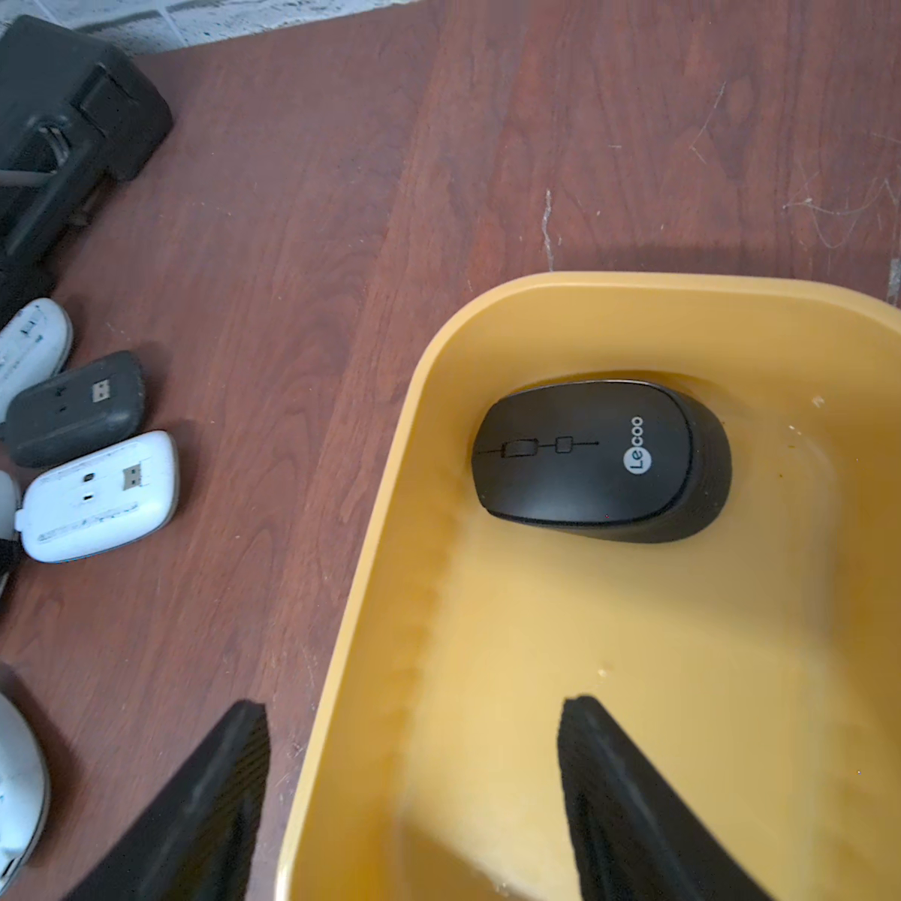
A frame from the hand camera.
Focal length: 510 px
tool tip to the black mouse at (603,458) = 12.4 cm
